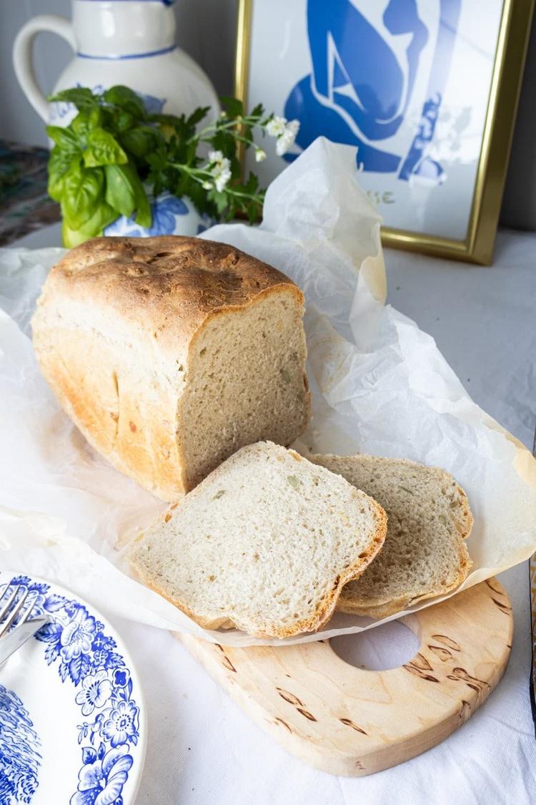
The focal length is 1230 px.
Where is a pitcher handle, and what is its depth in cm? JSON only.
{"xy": [27, 56], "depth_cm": 95.4}
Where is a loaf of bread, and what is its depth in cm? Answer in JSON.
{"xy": [172, 354], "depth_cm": 68.7}
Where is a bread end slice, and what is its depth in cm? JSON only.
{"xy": [262, 543], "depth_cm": 65.7}
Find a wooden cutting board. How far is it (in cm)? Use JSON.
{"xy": [370, 700], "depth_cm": 60.9}
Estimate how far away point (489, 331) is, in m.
0.907
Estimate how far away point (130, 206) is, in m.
0.870
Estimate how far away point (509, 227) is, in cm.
105.1
